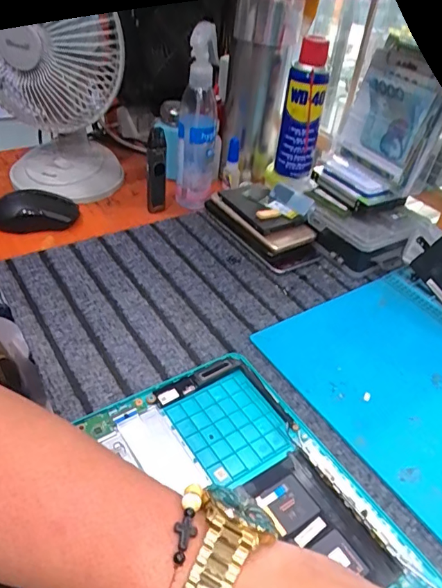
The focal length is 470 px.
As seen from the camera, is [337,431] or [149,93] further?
[149,93]

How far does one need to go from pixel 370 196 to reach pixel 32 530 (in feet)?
1.585

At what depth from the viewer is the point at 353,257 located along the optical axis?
1.797ft

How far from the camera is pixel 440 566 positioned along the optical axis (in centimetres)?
32.0

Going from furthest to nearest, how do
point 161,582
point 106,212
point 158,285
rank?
1. point 106,212
2. point 158,285
3. point 161,582

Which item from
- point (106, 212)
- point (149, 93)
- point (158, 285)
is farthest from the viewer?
point (149, 93)

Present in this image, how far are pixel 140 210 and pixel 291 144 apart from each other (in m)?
0.229

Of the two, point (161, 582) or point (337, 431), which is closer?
point (161, 582)

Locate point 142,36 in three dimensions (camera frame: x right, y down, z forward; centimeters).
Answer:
(-12.0, -39.5, 72.1)

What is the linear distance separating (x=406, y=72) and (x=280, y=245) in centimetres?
23.0

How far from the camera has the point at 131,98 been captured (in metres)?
0.798

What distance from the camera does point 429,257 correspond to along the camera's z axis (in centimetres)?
53.1

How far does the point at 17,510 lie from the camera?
22.5cm

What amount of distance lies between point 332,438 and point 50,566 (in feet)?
0.794

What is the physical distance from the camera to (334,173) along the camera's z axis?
0.599 m

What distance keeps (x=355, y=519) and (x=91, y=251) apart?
1.306 feet

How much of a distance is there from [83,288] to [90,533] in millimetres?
326

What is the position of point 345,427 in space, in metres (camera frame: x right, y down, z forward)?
(0.106, 0.114, 0.401)

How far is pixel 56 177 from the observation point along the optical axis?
0.668 metres

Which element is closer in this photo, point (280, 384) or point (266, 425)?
point (266, 425)

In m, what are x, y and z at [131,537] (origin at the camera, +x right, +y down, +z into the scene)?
(-0.043, 0.117, 0.226)

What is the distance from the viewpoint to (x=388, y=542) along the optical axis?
321 millimetres

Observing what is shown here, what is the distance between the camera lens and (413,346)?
1.577 ft
